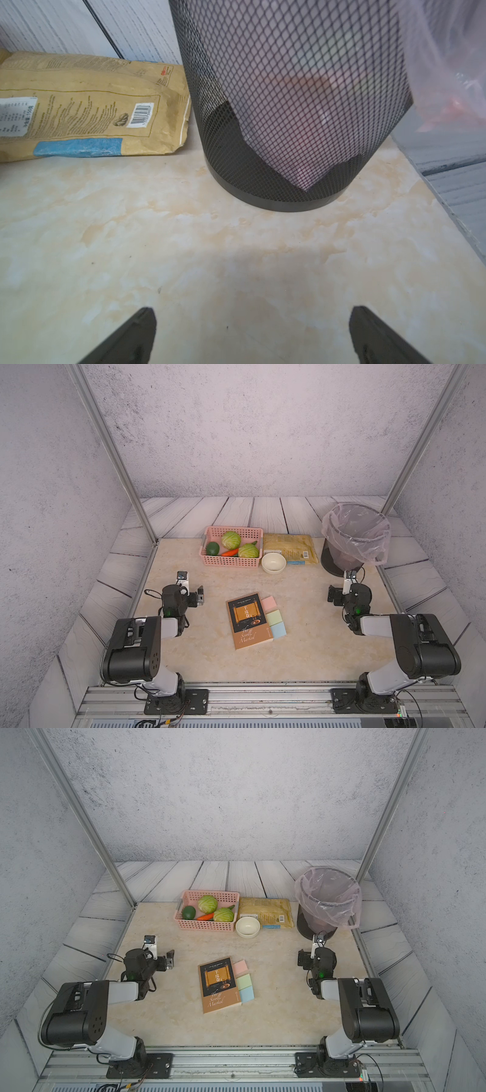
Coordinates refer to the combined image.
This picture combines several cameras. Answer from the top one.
depth at the surface at <380, 301> ... 15 centimetres
depth at the surface at <165, 46> ... 33 centimetres
depth at the bin at pixel <279, 177> ... 17 centimetres
